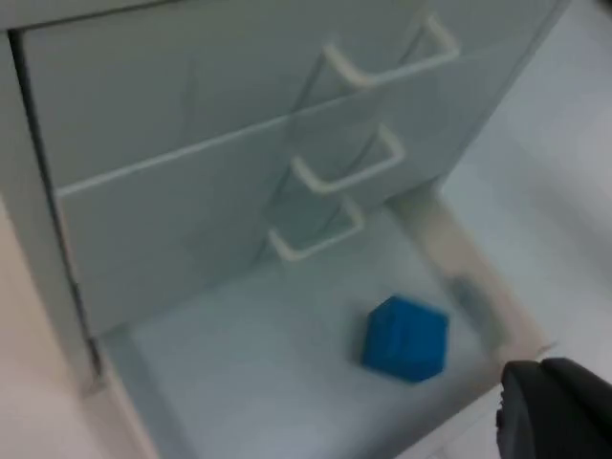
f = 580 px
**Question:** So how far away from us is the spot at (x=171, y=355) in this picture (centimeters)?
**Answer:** 45.6 centimeters.

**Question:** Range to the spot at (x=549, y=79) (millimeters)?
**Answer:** 763 millimeters.

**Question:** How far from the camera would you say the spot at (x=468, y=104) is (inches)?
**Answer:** 16.1 inches.

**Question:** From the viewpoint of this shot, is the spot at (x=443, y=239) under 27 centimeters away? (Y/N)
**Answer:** N.

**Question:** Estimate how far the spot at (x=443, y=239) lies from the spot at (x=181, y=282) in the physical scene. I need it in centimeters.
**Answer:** 26.9 centimeters.

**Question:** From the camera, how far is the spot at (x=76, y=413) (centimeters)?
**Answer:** 42.1 centimeters.

